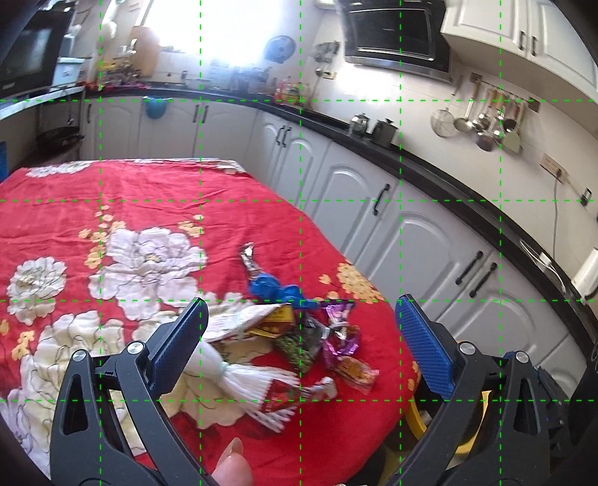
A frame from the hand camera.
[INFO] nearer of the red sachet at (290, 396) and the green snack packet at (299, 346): the red sachet
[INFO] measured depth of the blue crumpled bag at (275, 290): 259 mm
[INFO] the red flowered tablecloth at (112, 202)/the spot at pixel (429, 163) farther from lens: the spot at pixel (429, 163)
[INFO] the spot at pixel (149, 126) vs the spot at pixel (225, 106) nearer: the spot at pixel (149, 126)
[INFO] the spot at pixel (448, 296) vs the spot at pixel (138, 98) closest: the spot at pixel (448, 296)
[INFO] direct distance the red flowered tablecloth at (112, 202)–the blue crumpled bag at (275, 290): 342 mm
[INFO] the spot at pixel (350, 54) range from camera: 1312 mm
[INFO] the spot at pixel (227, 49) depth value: 1442 mm
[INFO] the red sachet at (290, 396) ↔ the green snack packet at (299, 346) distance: 79 mm
